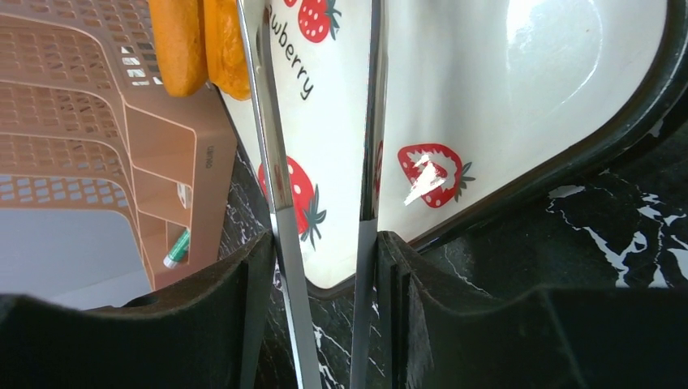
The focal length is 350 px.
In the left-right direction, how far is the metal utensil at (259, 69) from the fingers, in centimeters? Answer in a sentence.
The arm's lateral step to align the jaws with the metal utensil at (259, 69) is 2.2cm left.
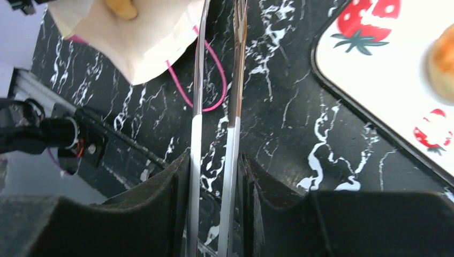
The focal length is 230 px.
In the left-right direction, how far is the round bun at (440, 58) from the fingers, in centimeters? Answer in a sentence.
The arm's lateral step to align the jaws with the round bun at (440, 58) is 20.1cm right.
